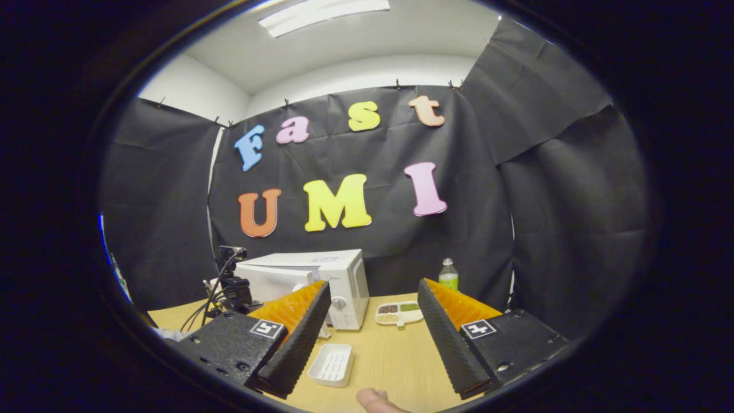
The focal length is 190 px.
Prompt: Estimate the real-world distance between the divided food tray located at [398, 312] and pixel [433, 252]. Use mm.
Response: I get 376 mm.

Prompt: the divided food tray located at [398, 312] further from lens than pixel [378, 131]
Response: No.

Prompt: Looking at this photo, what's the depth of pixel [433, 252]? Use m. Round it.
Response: Pixel [433, 252] sits about 0.80 m away.

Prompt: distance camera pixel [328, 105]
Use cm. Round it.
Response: The camera is 100 cm from pixel [328, 105].

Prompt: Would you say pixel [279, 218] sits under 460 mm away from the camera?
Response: No.

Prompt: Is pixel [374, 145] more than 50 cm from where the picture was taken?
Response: Yes.

